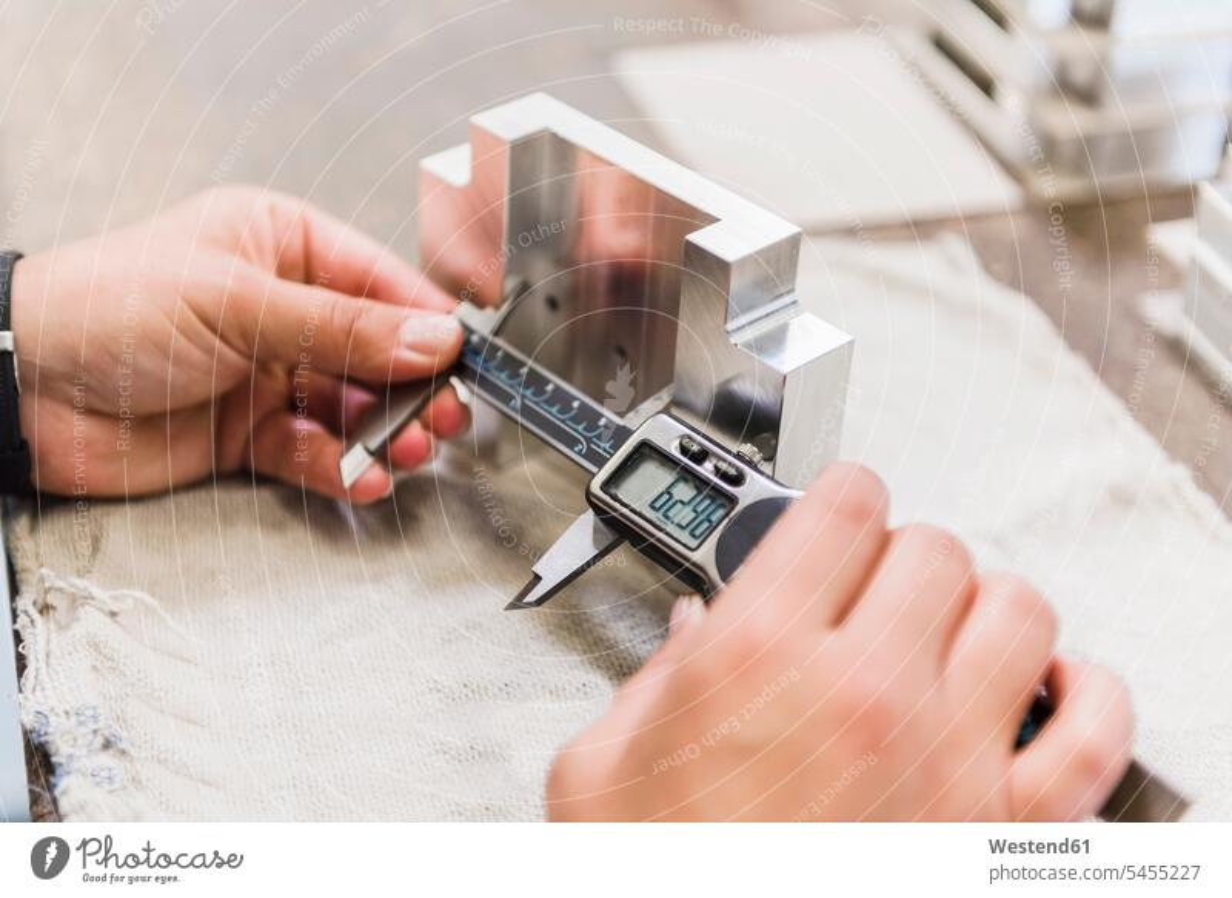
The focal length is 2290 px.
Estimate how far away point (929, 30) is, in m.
0.760
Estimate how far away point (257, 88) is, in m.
0.730
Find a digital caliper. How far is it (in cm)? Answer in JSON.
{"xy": [649, 495], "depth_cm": 53.5}
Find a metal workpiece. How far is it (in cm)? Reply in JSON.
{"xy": [635, 279], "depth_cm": 59.0}
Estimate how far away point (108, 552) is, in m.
0.599
